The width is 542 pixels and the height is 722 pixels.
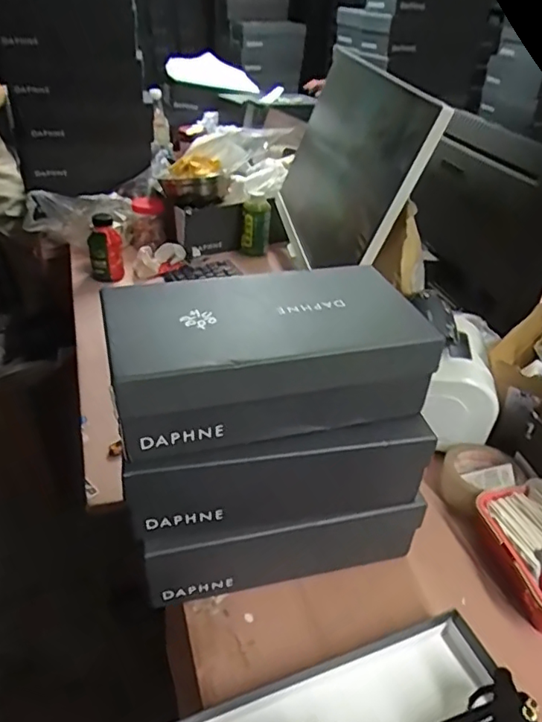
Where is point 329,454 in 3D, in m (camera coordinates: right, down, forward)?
(0.056, 0.089, 0.532)

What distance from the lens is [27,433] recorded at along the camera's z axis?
1.597 metres

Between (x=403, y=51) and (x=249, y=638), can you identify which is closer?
(x=249, y=638)

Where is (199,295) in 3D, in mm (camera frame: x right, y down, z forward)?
(-68, -62, 530)

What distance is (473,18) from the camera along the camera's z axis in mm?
1688

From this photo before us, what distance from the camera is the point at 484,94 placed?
2.129 metres

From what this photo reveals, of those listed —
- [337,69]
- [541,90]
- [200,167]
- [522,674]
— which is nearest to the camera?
[522,674]

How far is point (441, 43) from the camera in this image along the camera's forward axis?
5.398 feet

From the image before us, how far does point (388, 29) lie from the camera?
1557mm

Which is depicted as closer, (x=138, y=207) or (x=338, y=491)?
(x=338, y=491)

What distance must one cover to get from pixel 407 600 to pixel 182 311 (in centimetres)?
39.2

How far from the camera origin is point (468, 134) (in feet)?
2.386

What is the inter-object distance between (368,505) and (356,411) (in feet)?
0.376

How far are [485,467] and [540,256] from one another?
0.327 metres

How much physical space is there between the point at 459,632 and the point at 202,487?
30.3 cm

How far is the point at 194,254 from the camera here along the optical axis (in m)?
1.252

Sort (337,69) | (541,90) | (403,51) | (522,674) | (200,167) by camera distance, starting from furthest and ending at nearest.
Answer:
(541,90) > (403,51) > (200,167) > (337,69) > (522,674)

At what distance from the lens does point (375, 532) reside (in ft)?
1.990

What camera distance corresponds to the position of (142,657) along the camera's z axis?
1.284 meters

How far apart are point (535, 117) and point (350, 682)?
6.608ft

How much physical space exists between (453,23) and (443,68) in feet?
0.392

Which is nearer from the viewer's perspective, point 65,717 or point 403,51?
point 65,717

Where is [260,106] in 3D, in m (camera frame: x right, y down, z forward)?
(-0.030, -0.750, 1.643)
